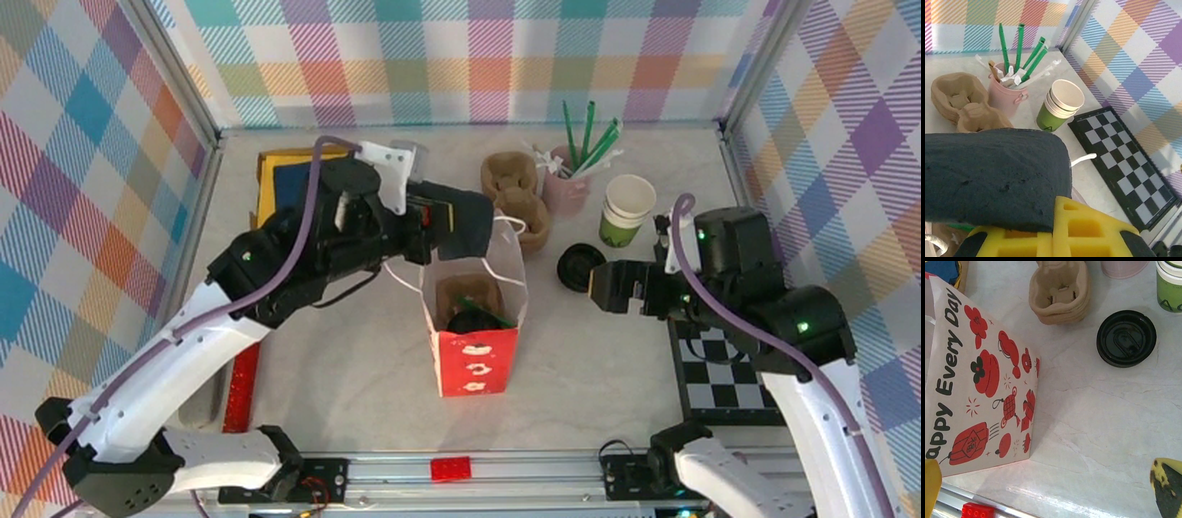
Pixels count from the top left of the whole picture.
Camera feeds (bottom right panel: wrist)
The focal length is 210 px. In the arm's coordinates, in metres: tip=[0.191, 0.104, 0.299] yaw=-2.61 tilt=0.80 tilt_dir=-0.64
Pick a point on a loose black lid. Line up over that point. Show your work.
Loose black lid: pixel (1126, 338)
Going straight down, the gripper lands at: (1108, 452)
Offset right in the picture: about 0.048 m
Offset up in the picture: about 0.184 m
Picture right, in the arm's axes = (cos(yaw), sin(yaw)) = (cos(-2.61), sin(-2.61)) = (-0.862, -0.507)
Picture up, in the arm's axes = (-sin(yaw), cos(yaw)) = (0.507, -0.862)
Move = offset right * picture right + offset up * picture up = 0.048 * (-0.862, -0.507) + 0.184 * (0.507, -0.862) = (0.052, -0.183) m
New position = tip + move = (0.191, 0.104) + (0.052, -0.183) = (0.243, -0.079) m
Length of the move = sqrt(0.052^2 + (-0.183)^2) = 0.190 m
Lined up already (within 0.02 m)? 0.190 >= 0.02, so no
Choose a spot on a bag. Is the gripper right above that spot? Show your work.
Bag: pixel (975, 384)
Going straight down, the gripper lands at: (1108, 452)
Offset right in the picture: about -0.116 m
Offset up in the picture: about 0.076 m
Picture right, in the arm's axes = (cos(yaw), sin(yaw)) = (cos(-2.61), sin(-2.61)) = (-0.862, -0.507)
Picture up, in the arm's axes = (-sin(yaw), cos(yaw)) = (0.507, -0.862)
Move = offset right * picture right + offset up * picture up = -0.116 * (-0.862, -0.507) + 0.076 * (0.507, -0.862) = (0.139, -0.007) m
New position = tip + move = (0.191, 0.104) + (0.139, -0.007) = (0.330, 0.097) m
Length of the move = sqrt(0.139^2 + (-0.007)^2) = 0.139 m
Lined up (within 0.02 m)? 0.139 >= 0.02, so no
